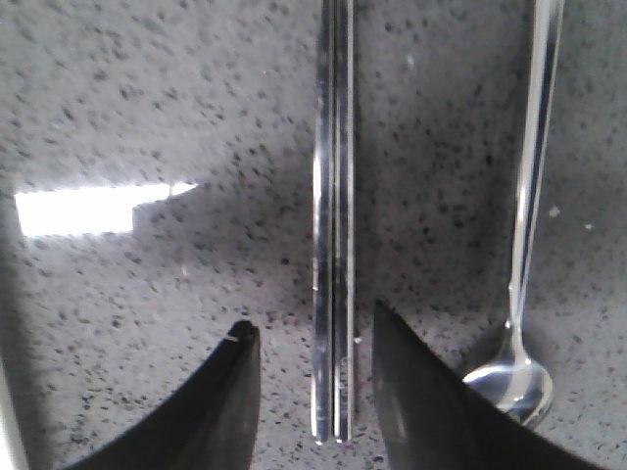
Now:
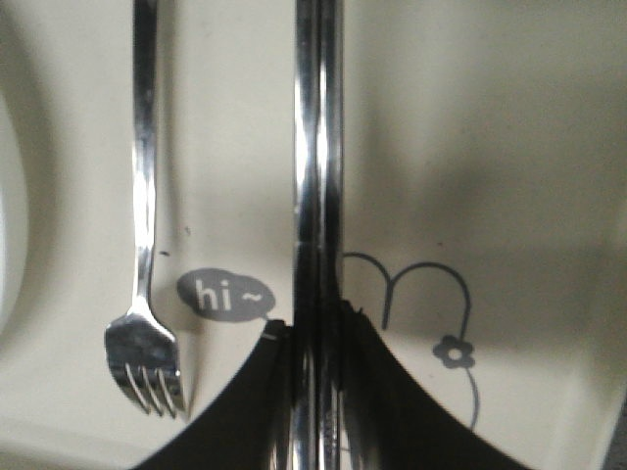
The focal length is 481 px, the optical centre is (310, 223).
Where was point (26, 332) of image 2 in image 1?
out of view
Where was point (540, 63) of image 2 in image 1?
out of view
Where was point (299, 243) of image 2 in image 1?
moved
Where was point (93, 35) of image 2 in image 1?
out of view
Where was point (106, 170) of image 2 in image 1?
out of view
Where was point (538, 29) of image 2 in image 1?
out of view
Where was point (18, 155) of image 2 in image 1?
out of view
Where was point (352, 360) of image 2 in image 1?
on the gripper
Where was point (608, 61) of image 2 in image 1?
out of view
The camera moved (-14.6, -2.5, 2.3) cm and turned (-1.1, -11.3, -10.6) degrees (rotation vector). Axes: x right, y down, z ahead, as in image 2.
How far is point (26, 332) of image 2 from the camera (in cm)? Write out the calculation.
In image 1: out of view, so can't triangulate
Depth ≈ 17.0 cm
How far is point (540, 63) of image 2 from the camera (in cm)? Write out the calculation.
In image 1: out of view, so can't triangulate
Depth ≈ 11.8 cm
